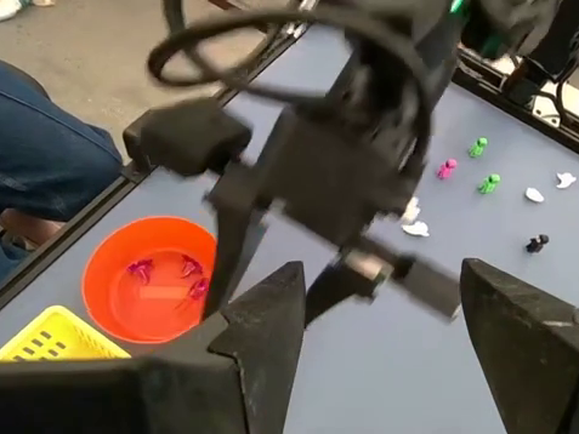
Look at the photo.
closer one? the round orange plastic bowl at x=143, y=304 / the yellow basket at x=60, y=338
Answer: yellow basket
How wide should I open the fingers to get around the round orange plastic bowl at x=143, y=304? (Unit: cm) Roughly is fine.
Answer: 9
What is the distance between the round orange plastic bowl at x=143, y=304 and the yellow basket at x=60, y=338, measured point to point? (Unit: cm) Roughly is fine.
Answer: 7
